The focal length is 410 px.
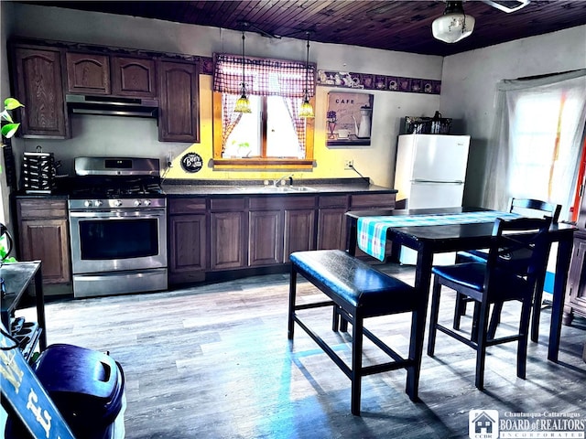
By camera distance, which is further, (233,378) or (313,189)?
(313,189)

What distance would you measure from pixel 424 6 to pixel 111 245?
322cm

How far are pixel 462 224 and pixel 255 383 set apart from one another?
60.7 inches

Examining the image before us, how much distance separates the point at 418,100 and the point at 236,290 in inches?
129

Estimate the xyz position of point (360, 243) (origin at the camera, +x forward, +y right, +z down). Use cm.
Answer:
(262, 43, 15)

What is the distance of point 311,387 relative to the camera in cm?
227

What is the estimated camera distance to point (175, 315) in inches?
125

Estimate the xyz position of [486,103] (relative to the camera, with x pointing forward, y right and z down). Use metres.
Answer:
(4.59, 2.16, -1.29)

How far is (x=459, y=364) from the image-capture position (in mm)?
2543

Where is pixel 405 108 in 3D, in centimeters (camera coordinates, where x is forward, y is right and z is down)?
(507, 138, -137)

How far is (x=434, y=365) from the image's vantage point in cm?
253

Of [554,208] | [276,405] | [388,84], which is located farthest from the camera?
[388,84]

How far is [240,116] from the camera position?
437 centimetres

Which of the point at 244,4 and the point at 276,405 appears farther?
the point at 244,4

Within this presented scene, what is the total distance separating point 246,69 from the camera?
4230 millimetres

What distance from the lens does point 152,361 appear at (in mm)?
2502

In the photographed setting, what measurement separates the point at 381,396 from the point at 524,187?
9.84ft

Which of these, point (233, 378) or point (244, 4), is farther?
point (244, 4)

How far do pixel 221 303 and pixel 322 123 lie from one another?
2.39 metres

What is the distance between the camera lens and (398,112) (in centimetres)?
504

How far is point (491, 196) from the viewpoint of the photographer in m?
4.57

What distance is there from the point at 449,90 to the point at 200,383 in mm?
4475

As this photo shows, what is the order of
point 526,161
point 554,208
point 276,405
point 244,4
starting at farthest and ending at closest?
point 526,161
point 244,4
point 554,208
point 276,405
